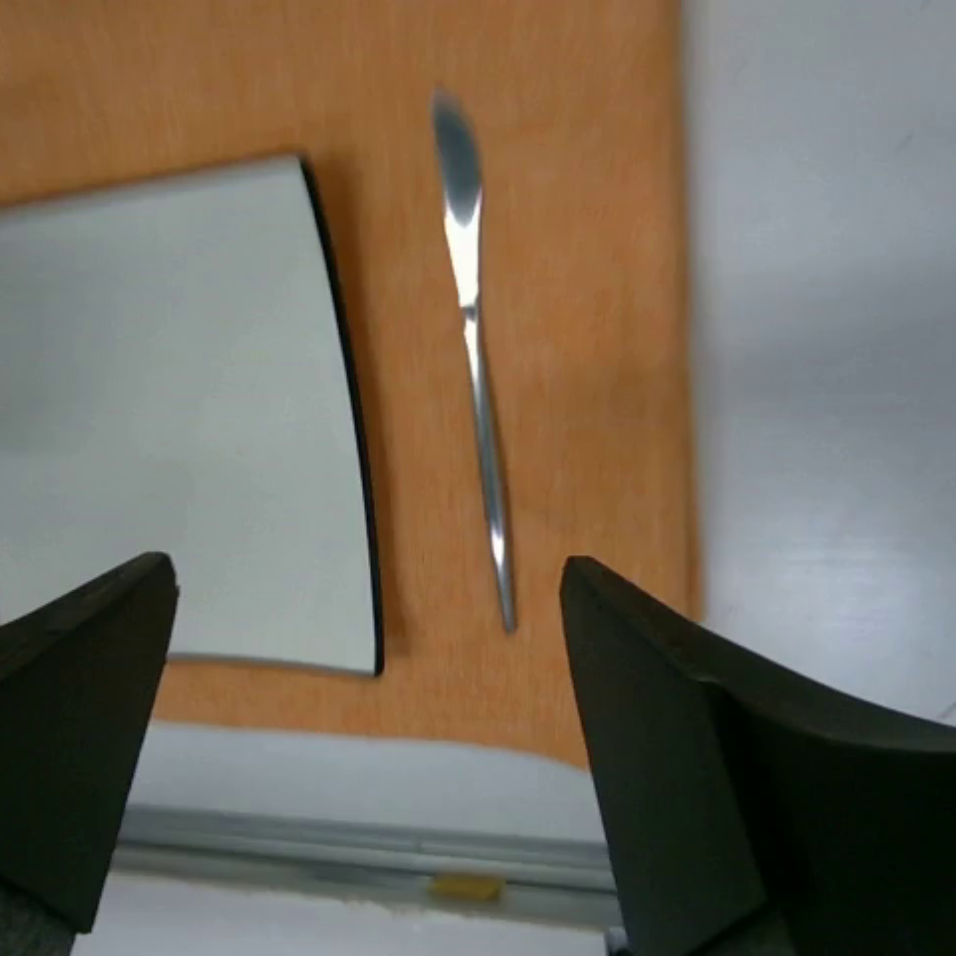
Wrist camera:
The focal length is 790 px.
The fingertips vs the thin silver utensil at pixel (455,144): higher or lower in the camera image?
lower
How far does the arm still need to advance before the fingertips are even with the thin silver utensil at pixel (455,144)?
19.6 centimeters
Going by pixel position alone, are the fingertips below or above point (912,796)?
above
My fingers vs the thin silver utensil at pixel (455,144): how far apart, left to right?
right: 2.6 centimeters
